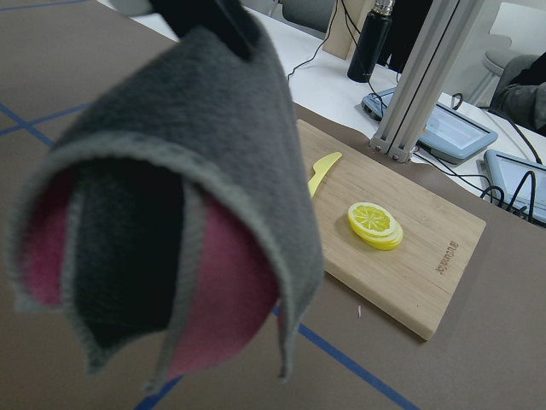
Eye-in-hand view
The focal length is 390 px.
From the viewpoint, pixel <249, 83> is farther than pixel <218, 161> by approximately 2 cm.
As the crow flies, pixel <156, 180> to pixel <1, 140> is 50 cm.
Checking pixel <467, 342> against pixel <1, 140>, the farther from the camera turns out to be pixel <1, 140>.
The depth of pixel <253, 281> is 12 cm.
From the lens, pixel <79, 84> is about 64 cm away.
The distance from pixel <79, 84> to pixel <218, 161> is 65 cm.
Pixel <156, 180> is at a depth of 12 cm.
